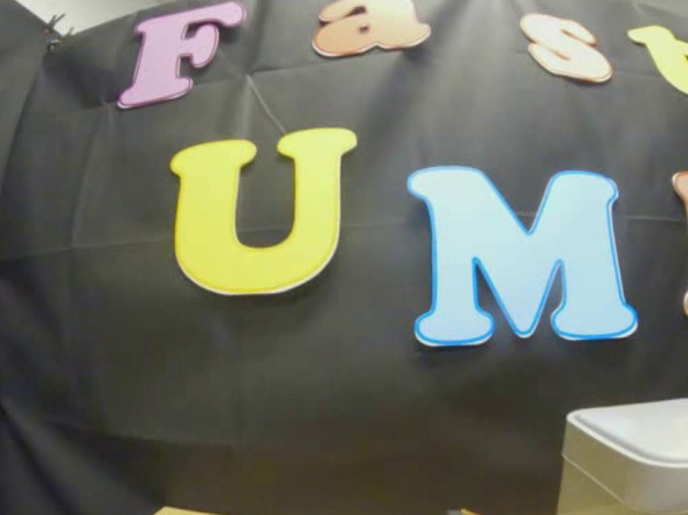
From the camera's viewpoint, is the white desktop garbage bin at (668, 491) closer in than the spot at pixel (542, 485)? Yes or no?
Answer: Yes.
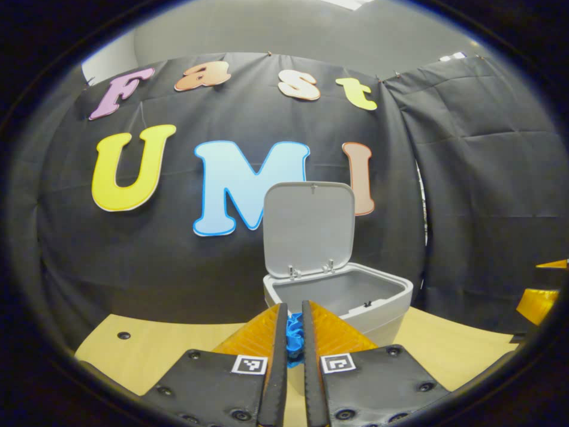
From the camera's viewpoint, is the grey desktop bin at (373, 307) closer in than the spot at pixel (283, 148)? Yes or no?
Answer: Yes.
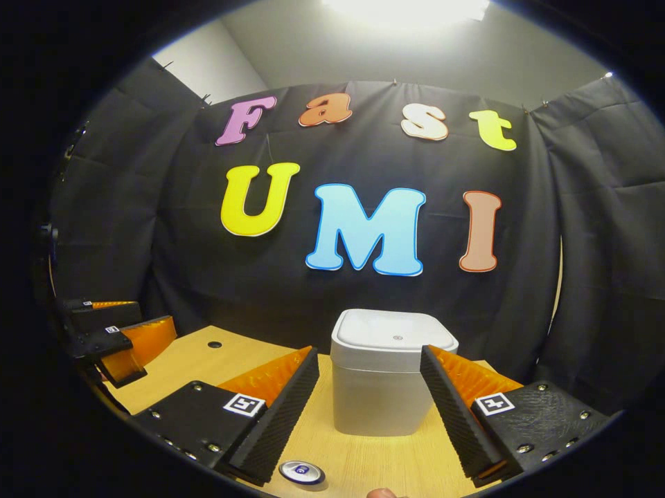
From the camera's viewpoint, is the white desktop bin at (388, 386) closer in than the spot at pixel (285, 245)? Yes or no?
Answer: Yes.
